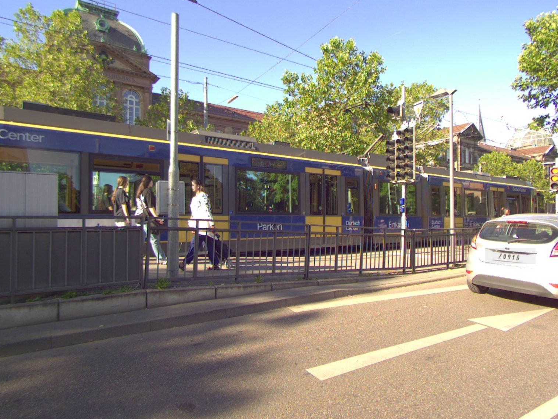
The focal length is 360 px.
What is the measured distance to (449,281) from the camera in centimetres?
733

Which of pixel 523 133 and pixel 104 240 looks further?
pixel 523 133

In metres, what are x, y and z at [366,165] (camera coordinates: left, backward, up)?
(-3.12, -12.99, 1.50)

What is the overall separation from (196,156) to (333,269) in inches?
178

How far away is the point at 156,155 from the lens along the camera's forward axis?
28.2 feet

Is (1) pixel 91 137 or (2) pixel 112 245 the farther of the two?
(1) pixel 91 137

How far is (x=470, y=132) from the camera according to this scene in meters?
74.2

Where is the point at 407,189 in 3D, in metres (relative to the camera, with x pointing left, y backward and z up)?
(-5.06, -14.32, 0.74)

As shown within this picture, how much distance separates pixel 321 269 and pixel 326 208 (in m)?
5.28

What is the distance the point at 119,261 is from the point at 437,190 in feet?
45.3

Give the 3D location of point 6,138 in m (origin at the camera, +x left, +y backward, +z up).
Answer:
(5.24, -6.87, 1.31)

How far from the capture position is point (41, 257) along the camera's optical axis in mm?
4116

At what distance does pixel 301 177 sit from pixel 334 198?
2.35 m

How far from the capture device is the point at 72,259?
4350mm

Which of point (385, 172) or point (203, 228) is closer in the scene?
point (203, 228)

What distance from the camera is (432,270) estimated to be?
326 inches

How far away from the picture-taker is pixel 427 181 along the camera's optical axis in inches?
598

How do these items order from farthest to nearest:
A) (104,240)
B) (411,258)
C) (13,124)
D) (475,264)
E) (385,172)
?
(385,172), (411,258), (13,124), (475,264), (104,240)

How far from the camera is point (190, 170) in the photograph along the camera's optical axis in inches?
455

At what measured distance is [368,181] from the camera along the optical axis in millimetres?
12957

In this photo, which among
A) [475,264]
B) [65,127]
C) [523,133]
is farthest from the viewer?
[523,133]

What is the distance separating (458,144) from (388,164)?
68.0m

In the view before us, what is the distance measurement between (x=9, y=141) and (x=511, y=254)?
919 centimetres
